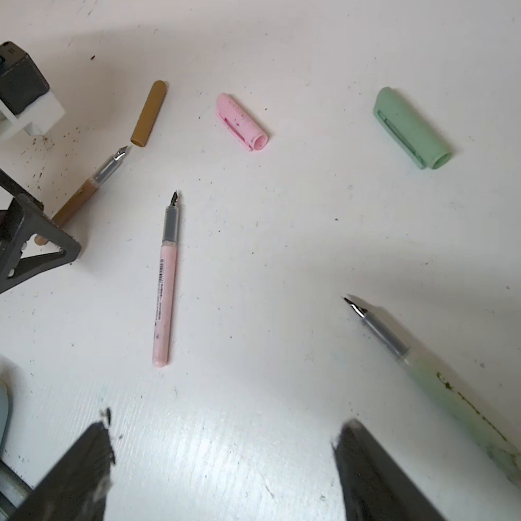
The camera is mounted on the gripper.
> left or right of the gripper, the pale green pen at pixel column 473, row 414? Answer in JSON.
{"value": "right"}
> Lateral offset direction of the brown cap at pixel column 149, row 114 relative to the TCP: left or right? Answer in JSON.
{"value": "left"}
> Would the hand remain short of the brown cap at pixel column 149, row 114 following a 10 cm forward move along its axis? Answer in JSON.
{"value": true}
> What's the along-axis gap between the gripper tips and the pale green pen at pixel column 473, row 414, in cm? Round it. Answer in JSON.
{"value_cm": 5}
